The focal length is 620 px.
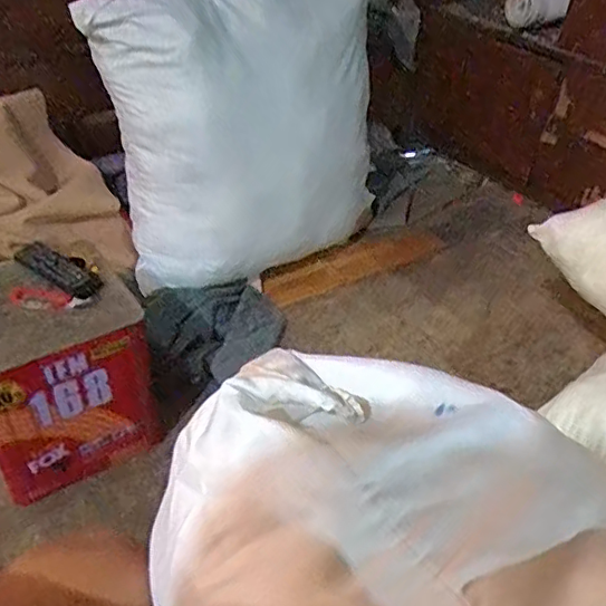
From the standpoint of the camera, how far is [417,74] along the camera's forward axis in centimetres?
176.9

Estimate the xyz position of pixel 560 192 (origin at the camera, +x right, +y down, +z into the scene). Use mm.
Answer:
(649, -278, 1551)

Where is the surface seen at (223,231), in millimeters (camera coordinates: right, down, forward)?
(-152, -137, 1200)

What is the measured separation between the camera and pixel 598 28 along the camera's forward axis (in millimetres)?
1385

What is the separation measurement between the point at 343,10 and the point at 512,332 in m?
0.71

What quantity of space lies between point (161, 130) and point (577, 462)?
95.7 centimetres

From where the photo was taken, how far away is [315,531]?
9.87 inches

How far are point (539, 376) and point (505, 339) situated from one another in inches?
3.93

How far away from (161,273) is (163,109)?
0.992 ft

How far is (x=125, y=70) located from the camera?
1.02 m

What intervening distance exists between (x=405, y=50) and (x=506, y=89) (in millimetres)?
313

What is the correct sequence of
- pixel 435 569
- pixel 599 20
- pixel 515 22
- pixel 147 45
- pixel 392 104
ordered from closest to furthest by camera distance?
pixel 435 569 → pixel 147 45 → pixel 599 20 → pixel 515 22 → pixel 392 104

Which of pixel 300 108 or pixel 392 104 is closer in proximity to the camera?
pixel 300 108

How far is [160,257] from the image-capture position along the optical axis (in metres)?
1.19

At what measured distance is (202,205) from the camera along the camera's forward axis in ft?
3.87

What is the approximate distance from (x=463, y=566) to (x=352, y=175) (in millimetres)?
1168

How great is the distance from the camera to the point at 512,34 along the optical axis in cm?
156.1

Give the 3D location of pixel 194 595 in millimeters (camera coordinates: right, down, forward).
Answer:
(-49, 133, 281)

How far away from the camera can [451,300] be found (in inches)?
50.67

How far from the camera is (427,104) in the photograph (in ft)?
5.88

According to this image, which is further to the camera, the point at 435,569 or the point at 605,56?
the point at 605,56

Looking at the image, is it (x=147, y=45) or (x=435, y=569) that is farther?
(x=147, y=45)

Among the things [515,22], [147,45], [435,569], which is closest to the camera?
[435,569]
